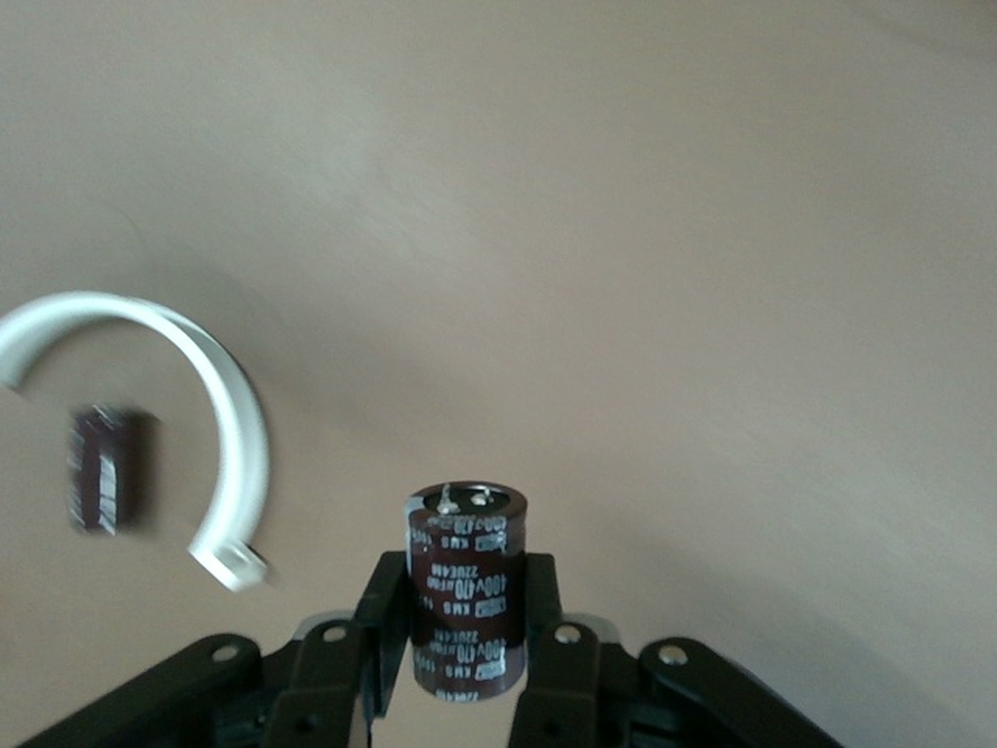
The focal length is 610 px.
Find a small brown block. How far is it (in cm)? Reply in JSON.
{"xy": [108, 469], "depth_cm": 30.5}
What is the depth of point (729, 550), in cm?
29.4
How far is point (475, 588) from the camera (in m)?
0.14
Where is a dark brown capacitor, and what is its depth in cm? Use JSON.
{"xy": [466, 578], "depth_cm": 13.7}
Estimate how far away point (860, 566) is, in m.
0.29
